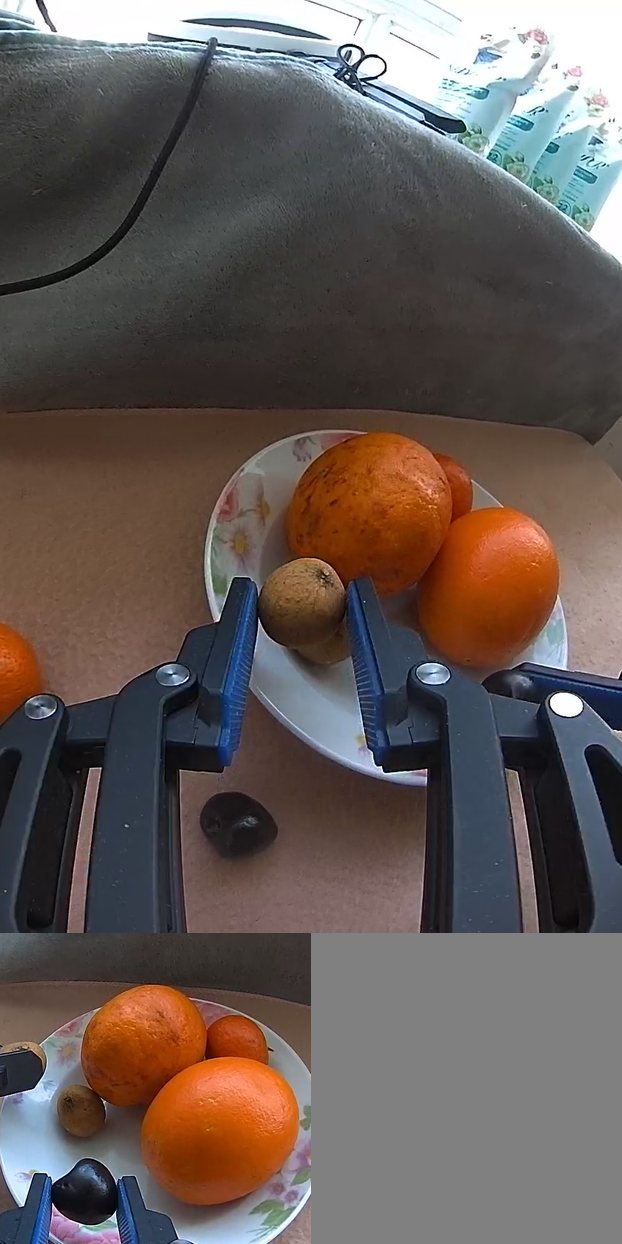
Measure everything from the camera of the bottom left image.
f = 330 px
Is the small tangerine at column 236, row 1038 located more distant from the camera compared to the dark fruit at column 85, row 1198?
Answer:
Yes
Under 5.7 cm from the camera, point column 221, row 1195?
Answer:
No
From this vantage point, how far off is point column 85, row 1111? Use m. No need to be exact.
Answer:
The depth is 0.18 m.
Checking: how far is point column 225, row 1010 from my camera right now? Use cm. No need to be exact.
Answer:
The camera is 22 cm from point column 225, row 1010.
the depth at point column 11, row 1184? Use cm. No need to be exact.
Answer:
Its depth is about 14 cm.
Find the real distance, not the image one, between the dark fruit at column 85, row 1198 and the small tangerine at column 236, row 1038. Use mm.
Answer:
My estimate is 114 mm.
